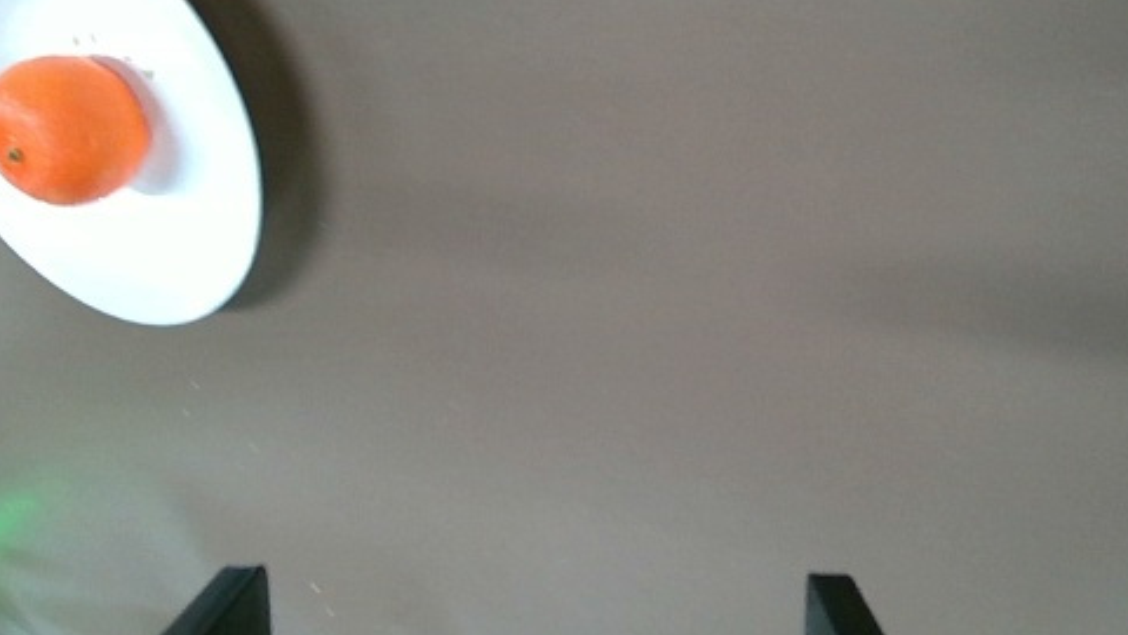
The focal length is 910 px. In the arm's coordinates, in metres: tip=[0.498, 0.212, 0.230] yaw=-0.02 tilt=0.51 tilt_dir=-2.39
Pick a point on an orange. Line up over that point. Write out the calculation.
Orange: at (64, 128)
Where the gripper would land: (789, 166)
Error right in the picture: about -0.329 m
Error up in the picture: about -0.004 m
Picture right, in the arm's axes = (cos(yaw), sin(yaw)) = (cos(-0.02), sin(-0.02)) = (1.000, -0.020)
Picture up, in the arm's axes = (-sin(yaw), cos(yaw)) = (0.020, 1.000)
Move = error right * picture right + error up * picture up = -0.329 * (1.000, -0.020) + (-0.004) * (0.020, 1.000) = (-0.329, 0.003) m
New position = tip + move = (0.498, 0.212) + (-0.329, 0.003) = (0.169, 0.215) m
Length of the move = sqrt((-0.329)^2 + 0.003^2) = 0.329 m
Lined up to begin with (within 0.02 m)? 0.329 >= 0.02, so no
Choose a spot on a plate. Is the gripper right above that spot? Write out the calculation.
Plate: at (177, 241)
Where the gripper would land: (789, 166)
Error right in the picture: about -0.323 m
Error up in the picture: about -0.080 m
Picture right, in the arm's axes = (cos(yaw), sin(yaw)) = (cos(-0.02), sin(-0.02)) = (1.000, -0.020)
Picture up, in the arm's axes = (-sin(yaw), cos(yaw)) = (0.020, 1.000)
Move = error right * picture right + error up * picture up = -0.323 * (1.000, -0.020) + (-0.080) * (0.020, 1.000) = (-0.325, -0.074) m
New position = tip + move = (0.498, 0.212) + (-0.325, -0.074) = (0.173, 0.138) m
Length of the move = sqrt((-0.325)^2 + (-0.074)^2) = 0.333 m
Lined up (within 0.02 m)? 0.333 >= 0.02, so no
